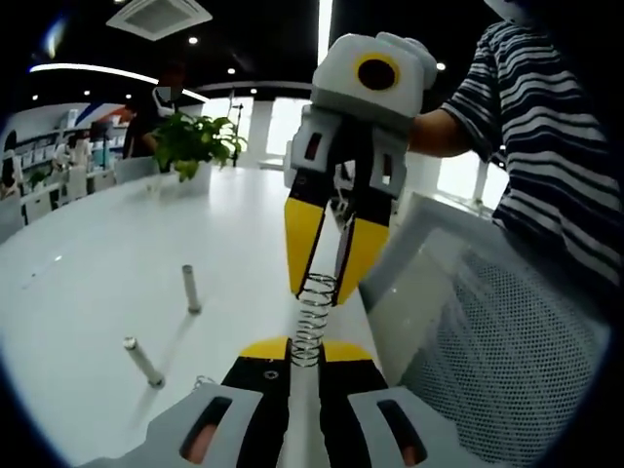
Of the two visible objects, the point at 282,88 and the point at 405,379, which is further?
the point at 282,88

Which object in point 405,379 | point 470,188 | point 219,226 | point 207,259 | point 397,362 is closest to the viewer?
point 405,379

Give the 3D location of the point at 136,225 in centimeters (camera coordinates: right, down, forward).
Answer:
(-40.9, -3.7, 36.7)

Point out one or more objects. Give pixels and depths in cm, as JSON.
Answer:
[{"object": "potted plant", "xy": [196, 141], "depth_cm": 59.6}]

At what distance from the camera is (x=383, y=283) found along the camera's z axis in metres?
0.287

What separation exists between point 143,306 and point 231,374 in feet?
0.671

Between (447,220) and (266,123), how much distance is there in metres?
5.011

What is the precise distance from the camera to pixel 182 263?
0.276 m

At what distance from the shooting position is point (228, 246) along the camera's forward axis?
13.99 inches

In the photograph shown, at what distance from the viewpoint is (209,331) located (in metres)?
0.180

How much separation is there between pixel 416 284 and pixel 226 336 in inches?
9.21

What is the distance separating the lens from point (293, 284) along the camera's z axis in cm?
9.8

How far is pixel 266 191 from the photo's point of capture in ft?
2.795

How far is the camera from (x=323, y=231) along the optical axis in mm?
491

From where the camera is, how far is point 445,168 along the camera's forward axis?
3405mm

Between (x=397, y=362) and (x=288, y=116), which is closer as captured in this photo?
(x=397, y=362)

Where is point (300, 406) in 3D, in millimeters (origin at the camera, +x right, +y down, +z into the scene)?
(-6, 129, 125)

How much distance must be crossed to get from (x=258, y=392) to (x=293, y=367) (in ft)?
0.400
